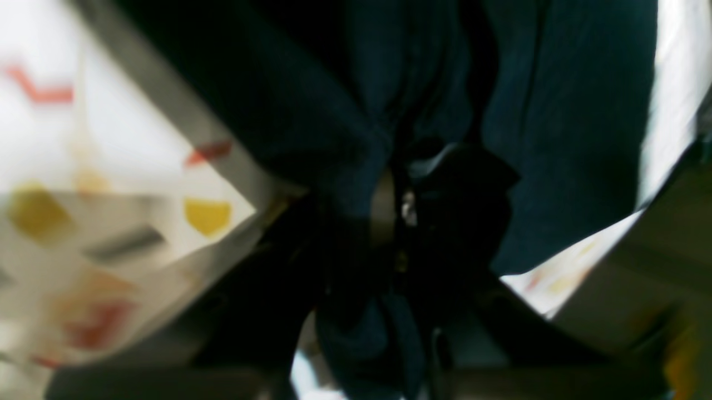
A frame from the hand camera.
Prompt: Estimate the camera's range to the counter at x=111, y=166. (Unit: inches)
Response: 2.9 inches

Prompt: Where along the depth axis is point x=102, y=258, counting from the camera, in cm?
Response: 7.8 centimeters

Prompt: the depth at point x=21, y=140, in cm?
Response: 6.3 centimeters

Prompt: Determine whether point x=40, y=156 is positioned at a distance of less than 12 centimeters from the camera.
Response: yes

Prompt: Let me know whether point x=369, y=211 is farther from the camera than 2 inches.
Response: yes

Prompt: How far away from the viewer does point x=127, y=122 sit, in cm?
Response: 7.4 centimeters

